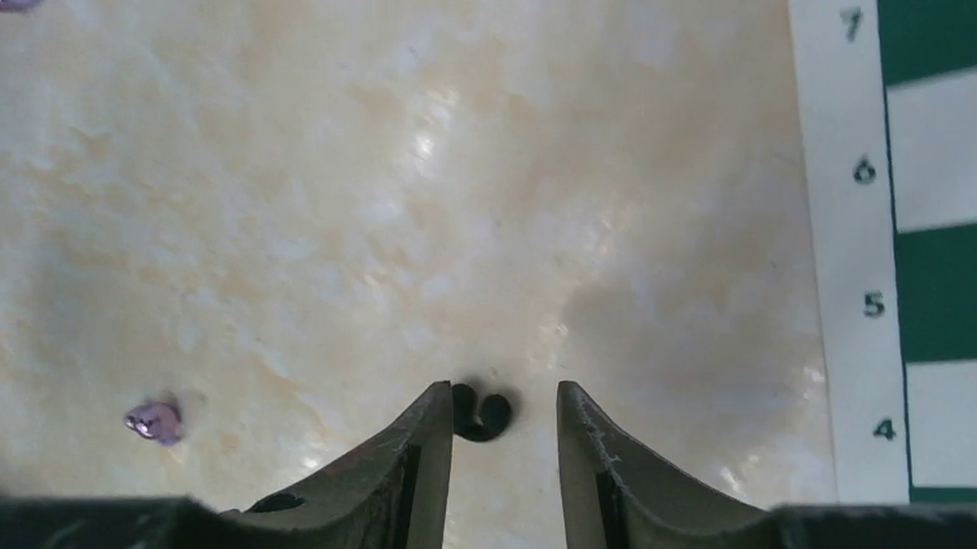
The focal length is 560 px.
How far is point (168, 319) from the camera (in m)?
0.268
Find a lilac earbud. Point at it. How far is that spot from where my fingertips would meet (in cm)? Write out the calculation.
Where the fingertips would meet: pixel (504, 391), depth ≈ 14.9 cm
Lilac earbud: pixel (151, 419), depth ≈ 27.0 cm
Forward = object depth - fingertip depth = 27.0 - 14.9 = 12.1 cm
Right of the fingertips ≈ -17.6 cm
Down from the fingertips ≈ 3.1 cm
Distance = √(forward² + right² + down²) = √(12.1² + (-17.6)² + 3.1²) = 21.6 cm
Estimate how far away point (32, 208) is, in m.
0.290
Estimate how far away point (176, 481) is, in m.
0.293
